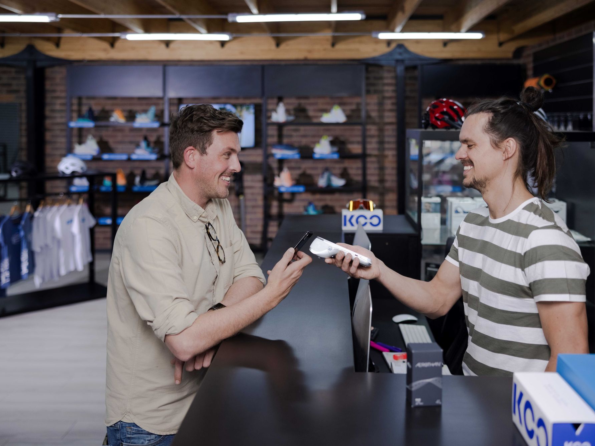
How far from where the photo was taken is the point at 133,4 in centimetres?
645

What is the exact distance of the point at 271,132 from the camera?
27.2ft

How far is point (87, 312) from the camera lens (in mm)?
5484

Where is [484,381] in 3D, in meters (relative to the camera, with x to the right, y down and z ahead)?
(0.45, 0.38, 1.40)

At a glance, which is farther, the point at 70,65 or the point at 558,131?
the point at 70,65

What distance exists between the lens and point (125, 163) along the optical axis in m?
8.47

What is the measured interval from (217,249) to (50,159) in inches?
293

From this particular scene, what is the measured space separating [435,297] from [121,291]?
101 centimetres

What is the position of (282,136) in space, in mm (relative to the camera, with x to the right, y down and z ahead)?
(-208, -1218, 8304)

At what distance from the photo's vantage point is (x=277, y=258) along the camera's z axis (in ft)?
8.50

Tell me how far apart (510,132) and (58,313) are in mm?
4811

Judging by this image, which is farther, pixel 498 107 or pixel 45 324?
pixel 45 324

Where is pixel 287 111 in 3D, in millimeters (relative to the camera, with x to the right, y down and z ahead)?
(-136, -1554, 8203)

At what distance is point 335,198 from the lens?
8.31 metres

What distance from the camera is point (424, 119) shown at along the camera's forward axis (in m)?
3.45

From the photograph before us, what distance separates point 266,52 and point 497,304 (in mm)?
6840

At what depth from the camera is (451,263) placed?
1968mm

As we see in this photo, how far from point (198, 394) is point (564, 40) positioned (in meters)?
6.30

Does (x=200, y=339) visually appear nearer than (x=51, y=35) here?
Yes

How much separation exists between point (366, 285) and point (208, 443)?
0.76 meters

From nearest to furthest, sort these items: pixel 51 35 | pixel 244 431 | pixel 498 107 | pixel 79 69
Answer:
pixel 244 431 < pixel 498 107 < pixel 51 35 < pixel 79 69

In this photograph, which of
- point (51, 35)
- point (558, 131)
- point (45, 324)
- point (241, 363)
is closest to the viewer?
point (241, 363)

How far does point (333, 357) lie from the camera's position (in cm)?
152
